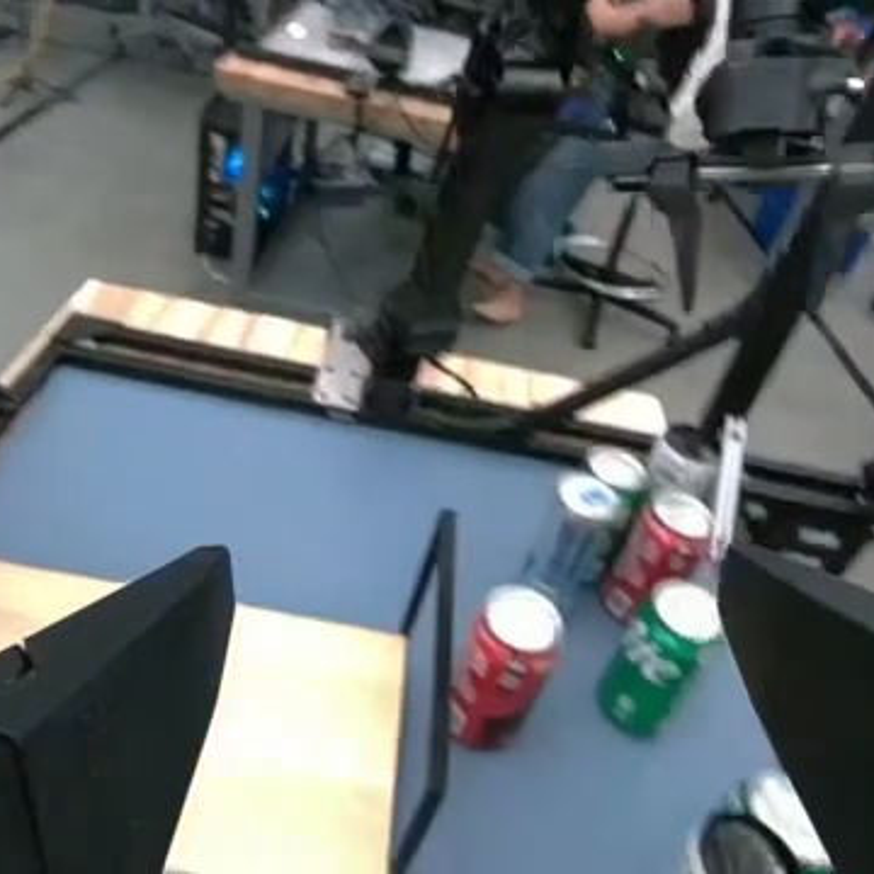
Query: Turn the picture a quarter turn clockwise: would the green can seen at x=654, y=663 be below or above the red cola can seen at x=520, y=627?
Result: Below
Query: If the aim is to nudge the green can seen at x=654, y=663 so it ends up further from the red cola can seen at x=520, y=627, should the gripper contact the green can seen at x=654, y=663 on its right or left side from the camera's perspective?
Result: Left
